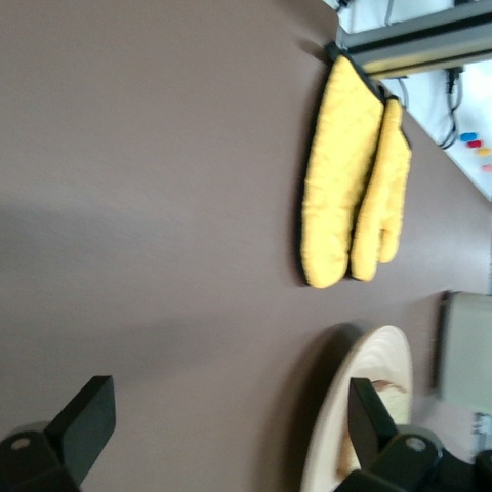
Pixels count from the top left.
[request] fingers -> the mitts at 351,200: lateral, vertical, depth? Use centimetres. Roughly is fine. Say it as you would aloud.
[reply] eleven centimetres to the right, nine centimetres up, twenty-eight centimetres forward
